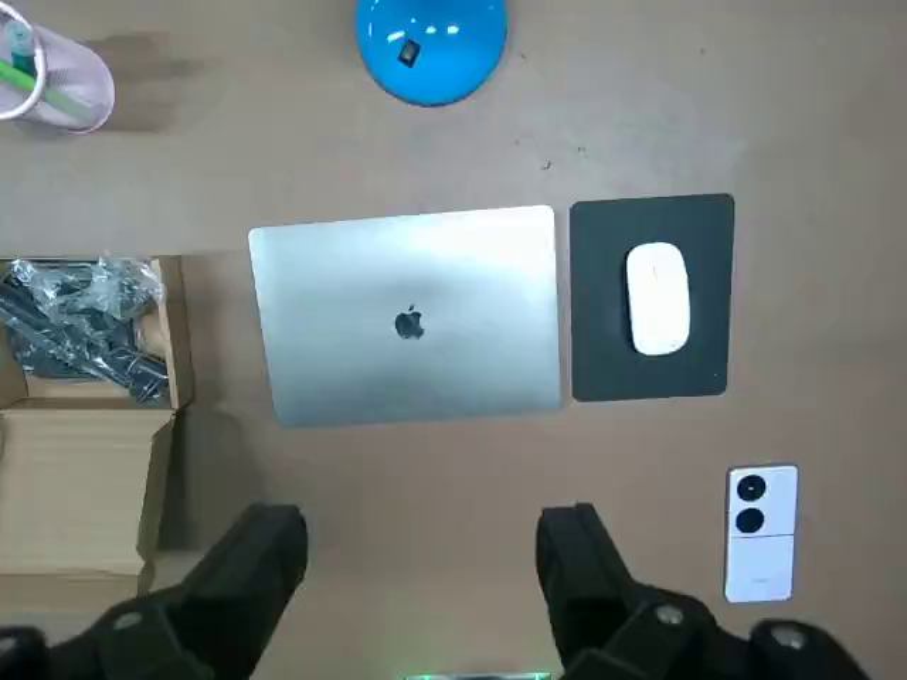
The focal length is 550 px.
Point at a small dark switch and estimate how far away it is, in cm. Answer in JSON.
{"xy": [408, 54], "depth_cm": 48.2}
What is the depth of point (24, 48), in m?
0.46
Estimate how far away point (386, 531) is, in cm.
62.2
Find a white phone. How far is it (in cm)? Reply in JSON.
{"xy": [761, 531], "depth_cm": 61.2}
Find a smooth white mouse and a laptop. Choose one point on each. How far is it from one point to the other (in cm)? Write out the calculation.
Smooth white mouse: pixel (658, 298), depth ≈ 53.8 cm
Laptop: pixel (408, 318), depth ≈ 56.6 cm
Gap in the image plane ≈ 24.8 cm
Depth gap = 56.6 - 53.8 = 2.8 cm
Straight-line distance = √(gap in the image plane² + depth gap²) = √(24.8² + 2.8²) = 25.0 cm
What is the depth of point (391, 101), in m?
0.53
